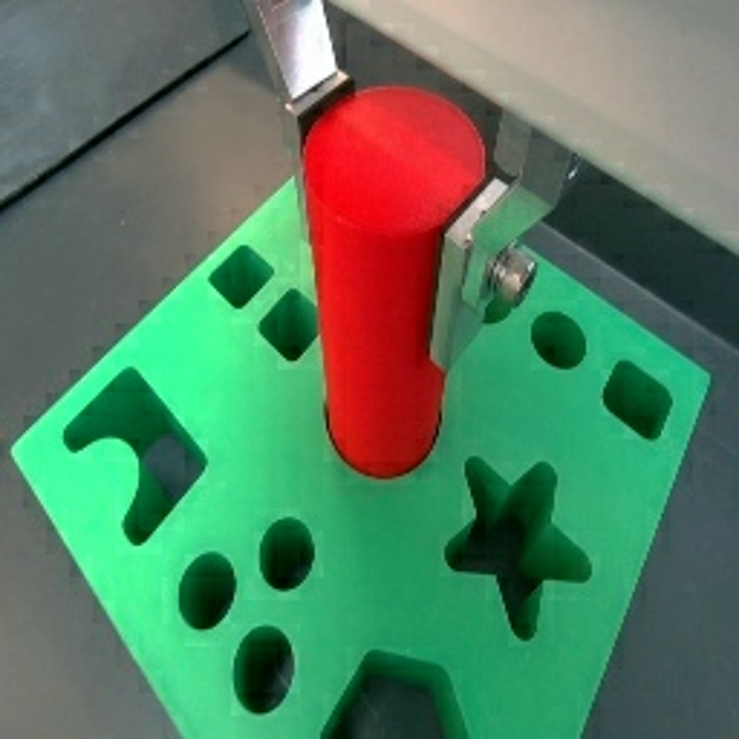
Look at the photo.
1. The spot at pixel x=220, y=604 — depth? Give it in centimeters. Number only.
21
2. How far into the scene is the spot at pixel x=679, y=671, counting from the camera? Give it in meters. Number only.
0.20
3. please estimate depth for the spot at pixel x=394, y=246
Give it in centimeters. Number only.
11
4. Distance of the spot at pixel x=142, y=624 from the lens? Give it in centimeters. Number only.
17
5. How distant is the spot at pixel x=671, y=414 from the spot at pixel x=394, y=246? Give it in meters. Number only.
0.16
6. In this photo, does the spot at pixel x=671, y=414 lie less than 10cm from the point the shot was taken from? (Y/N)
N
